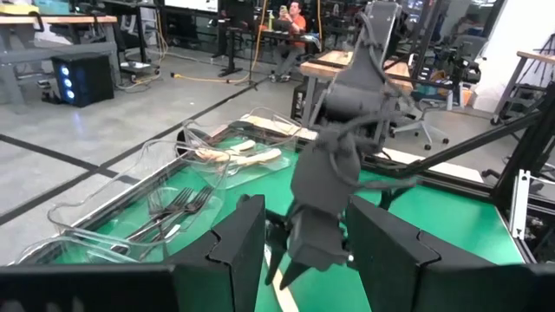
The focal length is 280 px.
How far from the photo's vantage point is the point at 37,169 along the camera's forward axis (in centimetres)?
192.7

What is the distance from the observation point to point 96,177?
1.916 metres

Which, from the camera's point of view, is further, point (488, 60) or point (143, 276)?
point (488, 60)

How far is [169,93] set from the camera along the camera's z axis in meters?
3.491

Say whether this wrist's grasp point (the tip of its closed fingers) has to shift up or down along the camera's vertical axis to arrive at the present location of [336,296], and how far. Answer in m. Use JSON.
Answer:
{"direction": "down", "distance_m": 0.183}

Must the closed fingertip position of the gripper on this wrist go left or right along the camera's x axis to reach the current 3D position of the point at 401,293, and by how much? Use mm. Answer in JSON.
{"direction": "right", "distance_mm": 19}

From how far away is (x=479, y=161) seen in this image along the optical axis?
107.70 inches

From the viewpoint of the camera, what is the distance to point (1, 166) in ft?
6.251

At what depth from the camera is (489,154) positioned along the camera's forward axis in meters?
2.905

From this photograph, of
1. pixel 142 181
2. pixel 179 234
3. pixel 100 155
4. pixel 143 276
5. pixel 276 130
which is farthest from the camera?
pixel 100 155

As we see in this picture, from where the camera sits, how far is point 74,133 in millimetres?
2402

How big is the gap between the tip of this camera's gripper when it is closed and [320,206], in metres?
0.159

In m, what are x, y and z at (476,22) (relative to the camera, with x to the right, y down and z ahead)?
(2.640, -1.841, 3.741)

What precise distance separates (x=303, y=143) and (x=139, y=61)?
13.560ft

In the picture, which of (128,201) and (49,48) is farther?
(49,48)

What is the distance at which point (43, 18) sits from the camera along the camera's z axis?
249.3cm

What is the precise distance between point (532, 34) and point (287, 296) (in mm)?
4826

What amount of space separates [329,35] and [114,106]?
309.8 centimetres

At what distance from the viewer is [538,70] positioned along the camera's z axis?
3.500 m

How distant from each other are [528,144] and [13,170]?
2682 millimetres

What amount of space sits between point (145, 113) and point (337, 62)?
202.4cm

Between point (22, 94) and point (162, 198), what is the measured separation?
3542 mm

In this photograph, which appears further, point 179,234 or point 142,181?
point 142,181

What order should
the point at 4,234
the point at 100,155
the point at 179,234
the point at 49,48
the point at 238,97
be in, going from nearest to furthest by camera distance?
the point at 179,234
the point at 4,234
the point at 100,155
the point at 49,48
the point at 238,97

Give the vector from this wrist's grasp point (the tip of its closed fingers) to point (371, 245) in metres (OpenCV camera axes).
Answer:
(0.017, 0.006, -0.028)

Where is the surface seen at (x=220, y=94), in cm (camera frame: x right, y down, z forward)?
(-77.6, -84.2, 365.6)

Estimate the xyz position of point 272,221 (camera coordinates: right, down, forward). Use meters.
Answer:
(-0.009, 0.076, 0.339)
